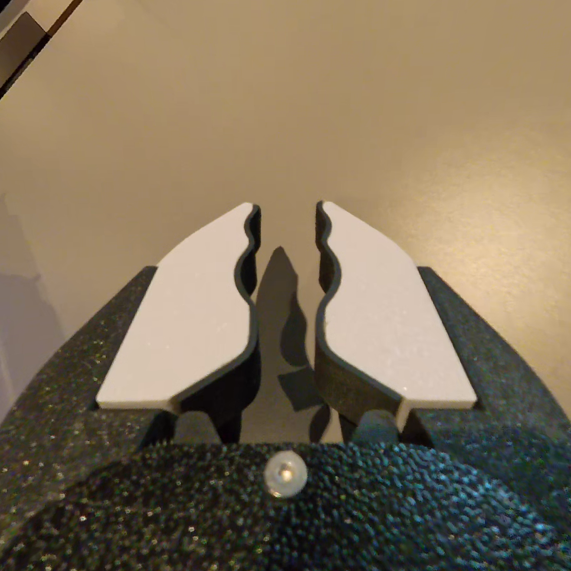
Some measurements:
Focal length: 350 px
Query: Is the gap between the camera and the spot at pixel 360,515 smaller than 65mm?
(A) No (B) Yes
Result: (B) Yes
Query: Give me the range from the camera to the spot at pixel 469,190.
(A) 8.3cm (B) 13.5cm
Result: (B) 13.5cm
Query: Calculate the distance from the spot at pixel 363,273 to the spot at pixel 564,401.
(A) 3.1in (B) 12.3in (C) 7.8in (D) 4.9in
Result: (A) 3.1in
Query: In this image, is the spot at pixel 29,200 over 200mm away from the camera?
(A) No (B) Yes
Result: (B) Yes
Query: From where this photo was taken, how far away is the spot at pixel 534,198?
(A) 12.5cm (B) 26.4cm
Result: (A) 12.5cm
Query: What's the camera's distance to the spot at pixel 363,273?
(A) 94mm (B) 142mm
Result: (A) 94mm
